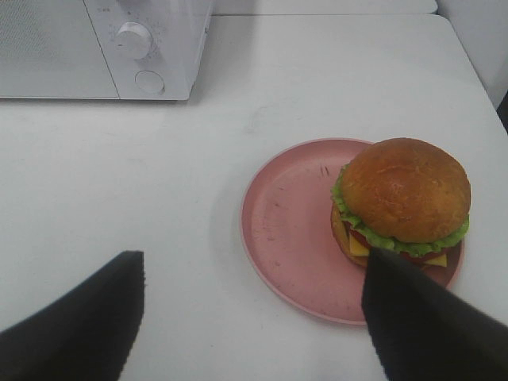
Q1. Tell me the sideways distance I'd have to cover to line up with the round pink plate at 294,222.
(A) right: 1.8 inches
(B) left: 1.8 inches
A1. A

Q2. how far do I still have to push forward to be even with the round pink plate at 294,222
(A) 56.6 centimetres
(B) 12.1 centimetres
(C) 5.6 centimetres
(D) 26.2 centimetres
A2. D

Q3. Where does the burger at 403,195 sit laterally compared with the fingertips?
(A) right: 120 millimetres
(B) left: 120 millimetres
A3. A

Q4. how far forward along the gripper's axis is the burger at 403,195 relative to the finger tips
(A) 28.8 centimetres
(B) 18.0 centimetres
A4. B

